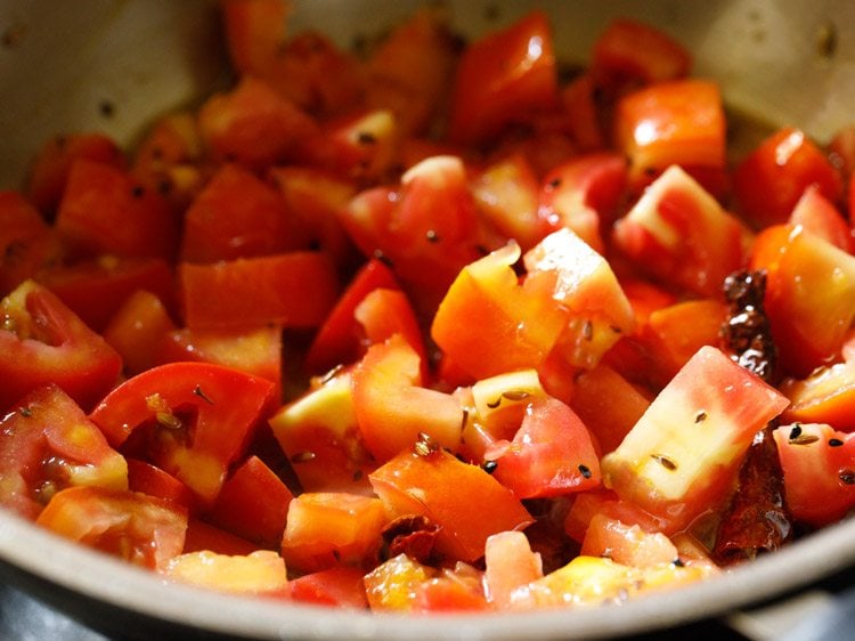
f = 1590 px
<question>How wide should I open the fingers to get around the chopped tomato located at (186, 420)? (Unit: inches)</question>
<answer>1.1 inches</answer>
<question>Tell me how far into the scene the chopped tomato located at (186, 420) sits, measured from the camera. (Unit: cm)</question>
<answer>27.1 centimeters</answer>
